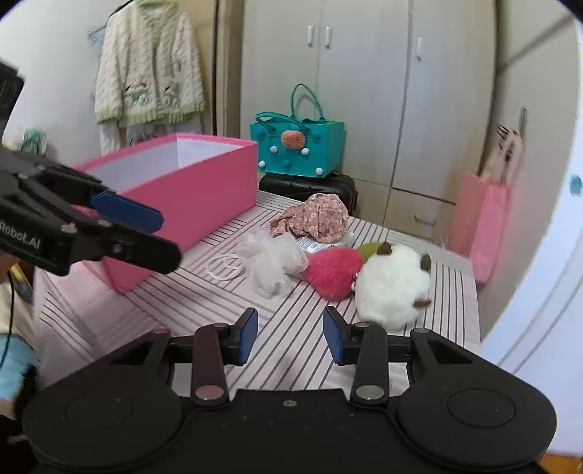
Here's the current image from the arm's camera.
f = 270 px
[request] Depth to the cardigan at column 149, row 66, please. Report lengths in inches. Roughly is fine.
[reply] The cardigan at column 149, row 66 sits about 35 inches away.
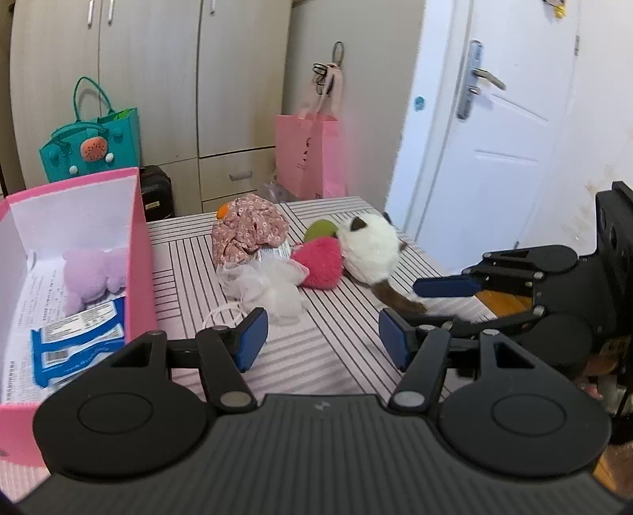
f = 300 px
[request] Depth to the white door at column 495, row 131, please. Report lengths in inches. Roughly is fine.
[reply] The white door at column 495, row 131 sits about 29 inches away.
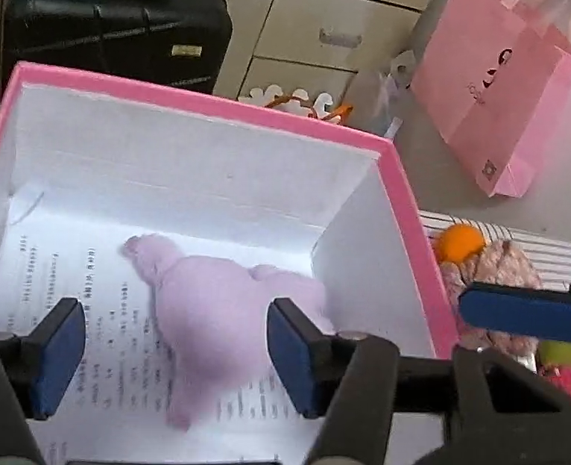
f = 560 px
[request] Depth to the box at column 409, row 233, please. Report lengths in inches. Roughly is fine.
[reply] The box at column 409, row 233 sits about 11 inches away.
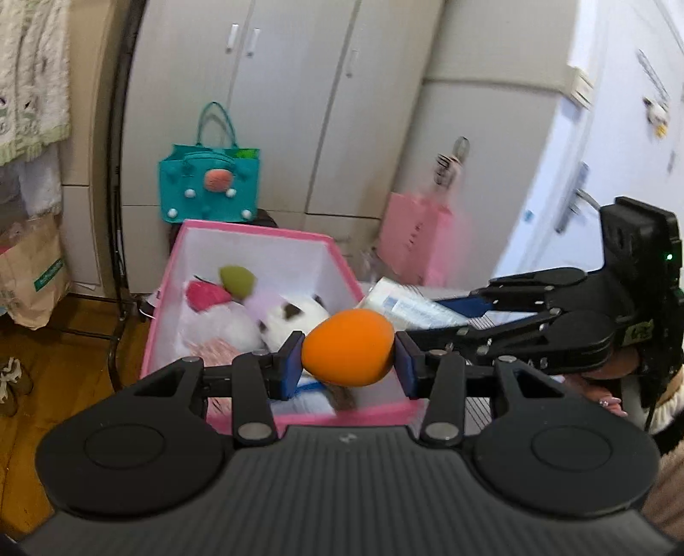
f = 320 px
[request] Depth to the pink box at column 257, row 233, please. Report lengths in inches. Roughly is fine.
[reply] The pink box at column 257, row 233 sits about 16 inches away.
